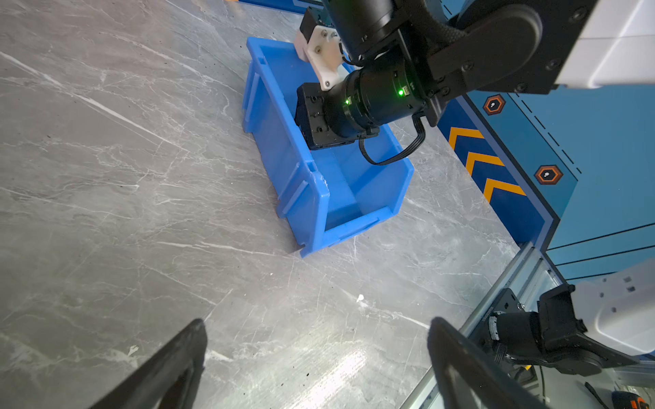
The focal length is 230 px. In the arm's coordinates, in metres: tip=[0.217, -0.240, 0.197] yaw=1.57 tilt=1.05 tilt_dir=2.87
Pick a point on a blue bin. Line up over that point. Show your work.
Blue bin: at (339, 195)
Spot straight below the gripper: (241, 340)
Gap right in the image ≈ 0.123 m
Gap up in the image ≈ 0.191 m
Image right, in the arm's axes = (cos(yaw), sin(yaw)) = (cos(1.57), sin(1.57)) = (0.001, 1.000)
Image up, in the arm's axes = (-sin(yaw), cos(yaw)) = (-1.000, 0.001)
Move = gap right × image right + gap up × image up = 0.123 × (0.001, 1.000) + 0.191 × (-1.000, 0.001) = (-0.191, 0.123) m
Target = tip + move = (0.217, -0.240) + (-0.191, 0.123) = (0.026, -0.117) m
Length of the move = √((-0.191)² + 0.123²) = 0.227 m
Already lined up (within 0.02 m)? 0.227 ≥ 0.02, so no
